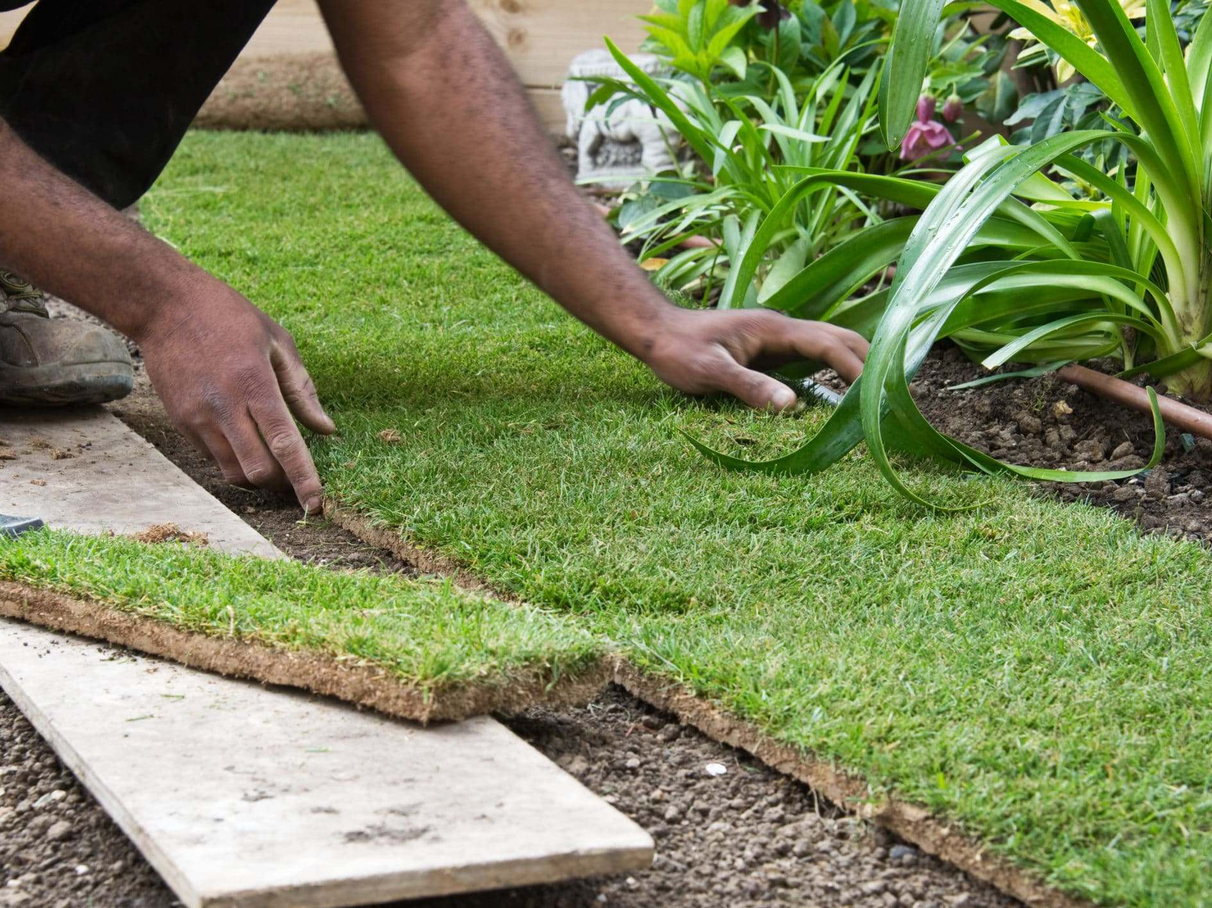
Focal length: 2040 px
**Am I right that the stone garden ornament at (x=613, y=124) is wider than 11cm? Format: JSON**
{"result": true}

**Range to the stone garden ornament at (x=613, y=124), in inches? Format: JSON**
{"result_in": 117.0}

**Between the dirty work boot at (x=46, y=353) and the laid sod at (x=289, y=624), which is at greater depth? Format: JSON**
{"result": "dirty work boot"}

